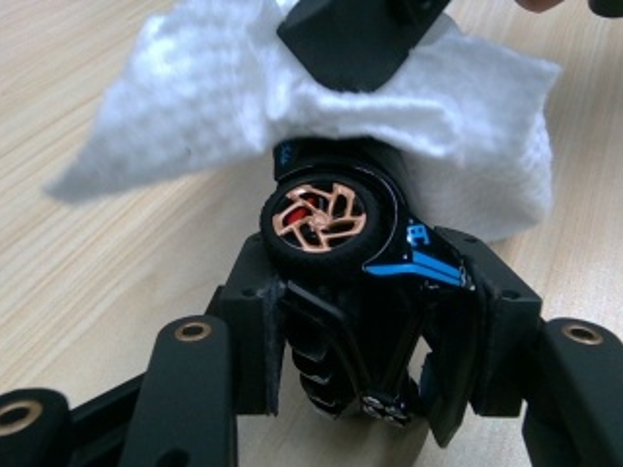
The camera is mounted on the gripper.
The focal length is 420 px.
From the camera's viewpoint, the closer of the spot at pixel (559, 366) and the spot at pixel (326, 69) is the spot at pixel (559, 366).
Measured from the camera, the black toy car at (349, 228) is 7.9 cm away.
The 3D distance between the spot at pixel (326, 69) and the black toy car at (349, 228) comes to 3.2 cm.
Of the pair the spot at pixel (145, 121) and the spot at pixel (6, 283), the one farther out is the spot at pixel (6, 283).
